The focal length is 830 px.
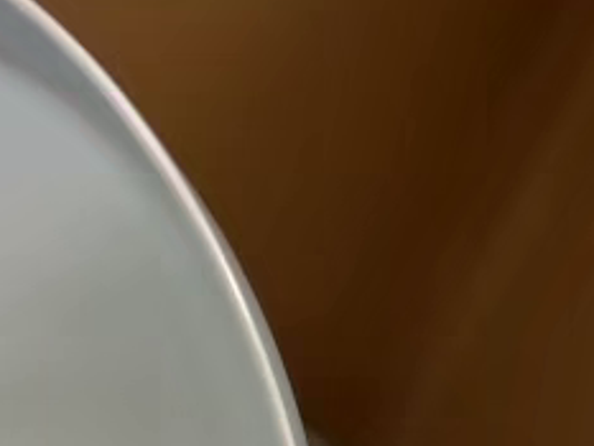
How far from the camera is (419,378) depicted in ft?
1.98

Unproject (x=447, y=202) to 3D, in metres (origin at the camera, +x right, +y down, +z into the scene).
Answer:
(0.094, -0.012, 0.517)

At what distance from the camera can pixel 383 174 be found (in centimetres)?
47.4

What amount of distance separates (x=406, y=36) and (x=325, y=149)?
7.0 centimetres

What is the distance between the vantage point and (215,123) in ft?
1.31

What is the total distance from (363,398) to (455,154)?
0.20 meters

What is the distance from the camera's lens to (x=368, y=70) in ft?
1.40

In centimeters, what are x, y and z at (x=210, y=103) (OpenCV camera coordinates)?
(-4.0, -5.4, 39.1)

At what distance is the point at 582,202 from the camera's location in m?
0.52

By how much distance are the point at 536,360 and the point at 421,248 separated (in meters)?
0.11

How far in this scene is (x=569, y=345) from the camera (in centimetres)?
52.1

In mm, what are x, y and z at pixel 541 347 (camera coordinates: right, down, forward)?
(161, 82, 534)

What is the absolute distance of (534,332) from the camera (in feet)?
1.77

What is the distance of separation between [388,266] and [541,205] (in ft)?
0.35

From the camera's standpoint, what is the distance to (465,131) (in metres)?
0.49

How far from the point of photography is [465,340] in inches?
22.75
